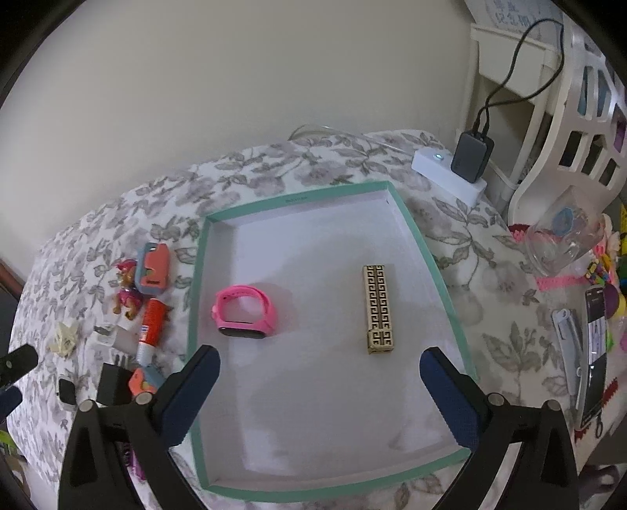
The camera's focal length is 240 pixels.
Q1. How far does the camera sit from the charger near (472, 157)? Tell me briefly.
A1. Its depth is about 23.6 cm.

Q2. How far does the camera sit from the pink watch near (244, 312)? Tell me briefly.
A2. Its depth is about 22.7 cm.

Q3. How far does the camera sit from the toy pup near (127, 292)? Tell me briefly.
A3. Its depth is about 22.9 cm.

